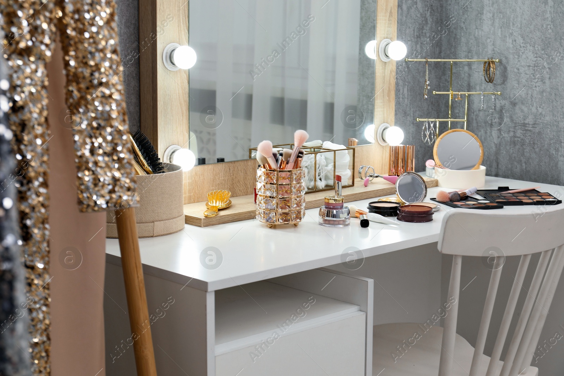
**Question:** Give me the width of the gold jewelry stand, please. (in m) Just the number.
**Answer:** 0.26

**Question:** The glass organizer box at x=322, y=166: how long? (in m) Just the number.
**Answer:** 0.23

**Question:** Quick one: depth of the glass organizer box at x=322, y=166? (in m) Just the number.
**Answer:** 1.77

